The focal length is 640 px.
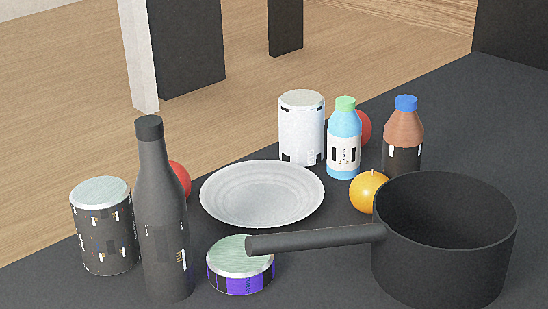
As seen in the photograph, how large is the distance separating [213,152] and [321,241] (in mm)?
1645

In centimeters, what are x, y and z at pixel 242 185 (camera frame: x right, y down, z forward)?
(-4.9, 4.8, 98.1)

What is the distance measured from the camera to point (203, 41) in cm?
273.0

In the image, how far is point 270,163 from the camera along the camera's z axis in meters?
1.006

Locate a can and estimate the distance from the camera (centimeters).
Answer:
(238, 267), 76.6 centimeters

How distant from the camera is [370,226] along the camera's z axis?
2.383 ft

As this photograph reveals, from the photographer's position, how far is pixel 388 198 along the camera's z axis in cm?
82.7

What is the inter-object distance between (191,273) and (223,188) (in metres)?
0.218

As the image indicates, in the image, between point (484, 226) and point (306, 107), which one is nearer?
point (484, 226)

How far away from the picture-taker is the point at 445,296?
72.4 cm

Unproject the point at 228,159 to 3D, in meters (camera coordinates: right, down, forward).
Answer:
(-0.164, 0.017, 2.270)

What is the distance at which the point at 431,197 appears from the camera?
0.852 metres

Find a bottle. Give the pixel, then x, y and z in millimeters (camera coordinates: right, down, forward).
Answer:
(402,139), at (180, -21, 890)

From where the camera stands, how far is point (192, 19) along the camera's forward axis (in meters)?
2.651

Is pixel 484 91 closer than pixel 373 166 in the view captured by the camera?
No

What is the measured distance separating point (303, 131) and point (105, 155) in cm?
147.5

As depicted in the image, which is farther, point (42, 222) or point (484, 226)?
point (42, 222)

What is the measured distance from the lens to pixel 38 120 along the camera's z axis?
2.575m

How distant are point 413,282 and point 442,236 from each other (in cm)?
15.0
